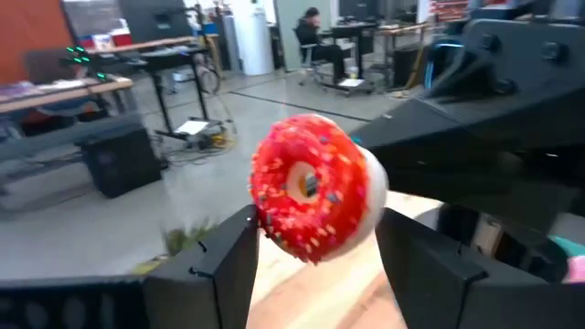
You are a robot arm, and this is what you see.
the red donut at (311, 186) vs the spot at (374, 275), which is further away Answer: spot at (374, 275)
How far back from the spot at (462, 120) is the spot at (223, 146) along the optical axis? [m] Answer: 3.11
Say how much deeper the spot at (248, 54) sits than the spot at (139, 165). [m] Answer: 2.71
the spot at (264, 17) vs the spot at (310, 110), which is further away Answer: spot at (264, 17)
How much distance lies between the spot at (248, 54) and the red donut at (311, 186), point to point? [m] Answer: 5.59
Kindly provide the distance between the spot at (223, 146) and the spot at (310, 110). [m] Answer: 1.31
